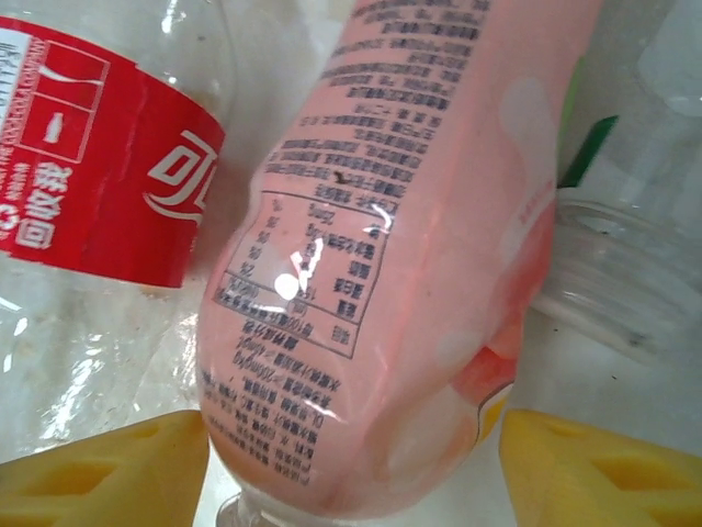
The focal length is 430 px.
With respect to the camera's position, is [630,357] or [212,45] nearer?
[630,357]

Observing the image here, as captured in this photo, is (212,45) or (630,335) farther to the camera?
(212,45)

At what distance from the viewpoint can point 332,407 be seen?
0.068 meters

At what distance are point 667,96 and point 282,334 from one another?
13.6 cm

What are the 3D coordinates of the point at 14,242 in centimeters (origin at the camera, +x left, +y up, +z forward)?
(6.6, 0.5, 8.3)

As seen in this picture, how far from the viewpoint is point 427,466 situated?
3.04 inches

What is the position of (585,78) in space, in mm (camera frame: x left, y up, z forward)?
(-72, 59, 132)

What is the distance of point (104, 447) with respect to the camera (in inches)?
2.87

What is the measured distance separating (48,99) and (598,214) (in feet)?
0.463

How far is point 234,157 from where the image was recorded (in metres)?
0.143

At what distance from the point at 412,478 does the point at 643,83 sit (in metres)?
0.133

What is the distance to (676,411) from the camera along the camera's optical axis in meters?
0.119

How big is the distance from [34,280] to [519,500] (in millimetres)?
160

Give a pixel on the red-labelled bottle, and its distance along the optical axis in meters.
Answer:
[99,198], 0.089 meters

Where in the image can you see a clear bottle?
(625, 275)

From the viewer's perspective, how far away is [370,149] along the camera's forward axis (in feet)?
0.239

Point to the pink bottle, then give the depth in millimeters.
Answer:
(406, 275), 68 millimeters

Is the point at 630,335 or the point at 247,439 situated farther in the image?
the point at 630,335

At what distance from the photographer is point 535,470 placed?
79 mm

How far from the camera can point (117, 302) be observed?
5.57 inches
